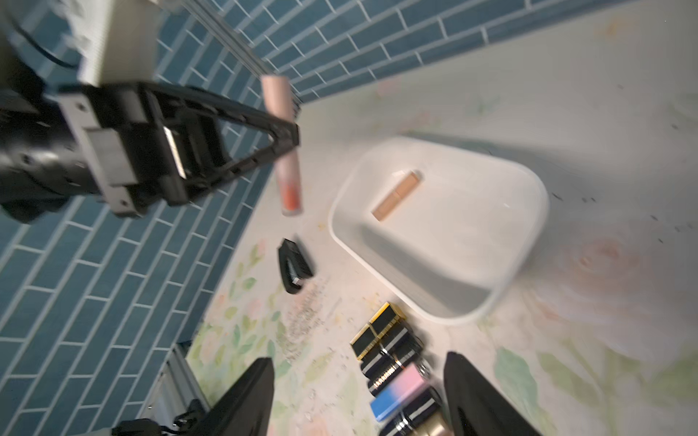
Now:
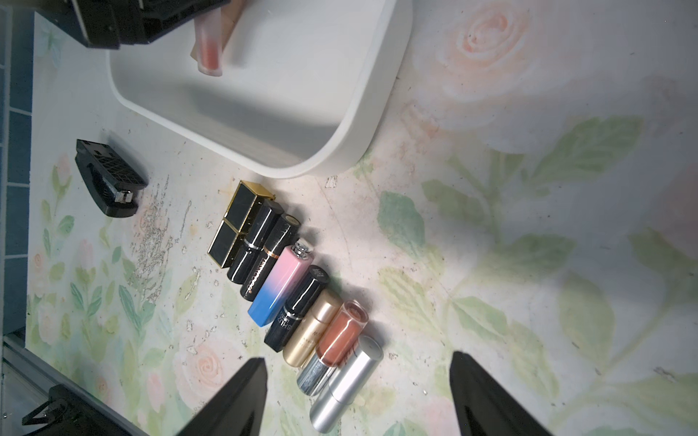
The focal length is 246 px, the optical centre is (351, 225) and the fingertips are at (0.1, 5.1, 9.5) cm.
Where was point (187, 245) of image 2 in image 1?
[329, 329]
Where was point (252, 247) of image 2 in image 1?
[385, 352]
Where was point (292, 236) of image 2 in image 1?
[417, 355]
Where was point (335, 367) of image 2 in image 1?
out of view
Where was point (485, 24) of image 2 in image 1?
[598, 251]
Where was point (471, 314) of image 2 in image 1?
out of view
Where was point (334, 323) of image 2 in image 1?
out of view
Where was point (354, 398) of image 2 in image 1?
out of view
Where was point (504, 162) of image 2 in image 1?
[619, 362]
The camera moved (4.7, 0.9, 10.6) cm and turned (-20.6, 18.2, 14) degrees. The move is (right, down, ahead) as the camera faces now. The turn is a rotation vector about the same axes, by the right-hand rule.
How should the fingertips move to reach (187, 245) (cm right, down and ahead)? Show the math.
In image 1: (329, 329)
Lens distortion: small
With the camera's turn undone = (329, 329) rotated by (20.6, -18.2, -14) degrees = (266, 250)
Shift in x = 266 - 187 = 79 px
Pixels from centre = 266 - 351 = -85 px
Depth = (focal length × move right - pixels from centre × move ahead) / shift = (246 × 4.7 - (-85) × 10.6) / 79 = (1156.2 - (-901)) / 79 = 2057.2 / 79 = 26.0 cm
Right of the camera ≈ -17.4 cm
Down from the camera ≈ 2.0 cm
Offset = (right, down, depth) - fingertips = (-17.4, 2.0, 26.0) - (0.1, 5.1, 9.5) = (-17.5, -3.1, 16.5) cm
Would the fingertips close on that exact spot? no
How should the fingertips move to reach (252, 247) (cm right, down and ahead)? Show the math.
In image 1: (385, 352)
Lens distortion: small
With the camera's turn undone = (385, 352) rotated by (20.6, -18.2, -14) degrees = (323, 252)
Shift in x = 323 - 252 = 71 px
Pixels from centre = 323 - 351 = -28 px
Depth = (focal length × move right - pixels from centre × move ahead) / shift = (246 × 4.7 - (-28) × 10.6) / 71 = (1156.2 - (-296.8)) / 71 = 1453 / 71 = 20.5 cm
Right of the camera = (x - centre x) × depth / focal length = (252 - 351) × 20.5 / 246 = -8.2 cm
Down from the camera = (y - centre y) × depth / focal length = (247 - 225) × 20.5 / 246 = 1.8 cm
Offset = (right, down, depth) - fingertips = (-8.2, 1.8, 20.5) - (0.1, 5.1, 9.5) = (-8.3, -3.3, 11.0) cm
Would the fingertips close on that exact spot? no
